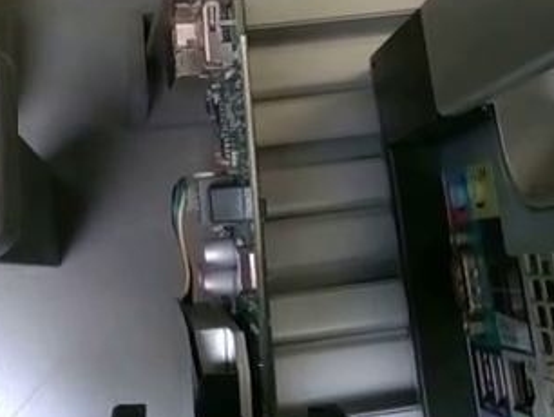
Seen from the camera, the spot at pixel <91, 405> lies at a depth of 21 cm.
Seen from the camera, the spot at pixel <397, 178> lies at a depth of 23 cm.
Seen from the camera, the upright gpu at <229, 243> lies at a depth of 15 cm.
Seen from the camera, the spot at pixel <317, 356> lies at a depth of 23 cm.
